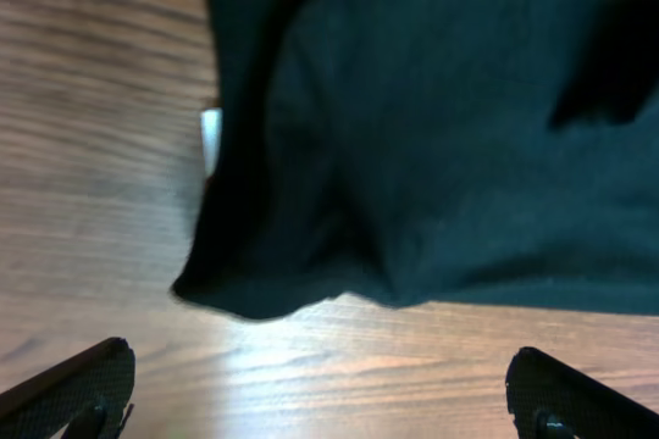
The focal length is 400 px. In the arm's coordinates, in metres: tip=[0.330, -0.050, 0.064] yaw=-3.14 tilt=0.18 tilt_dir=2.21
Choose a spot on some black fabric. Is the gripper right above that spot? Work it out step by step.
Black fabric: at (410, 193)
Spot straight below the gripper: (303, 207)
Offset right in the picture: about 0.042 m
Offset up in the picture: about 0.003 m
Picture right, in the arm's axes = (cos(yaw), sin(yaw)) = (cos(-3.14), sin(-3.14)) = (-1.000, -0.002)
Picture up, in the arm's axes = (-sin(yaw), cos(yaw)) = (0.002, -1.000)
Move = offset right * picture right + offset up * picture up = 0.042 * (-1.000, -0.002) + 0.003 * (0.002, -1.000) = (-0.042, -0.003) m
Target = tip + move = (0.330, -0.050) + (-0.042, -0.003) = (0.288, -0.053) m
Distance to move = sqrt((-0.042)^2 + (-0.003)^2) = 0.042 m
Lined up (within 0.02 m)? 0.042 >= 0.02, so no
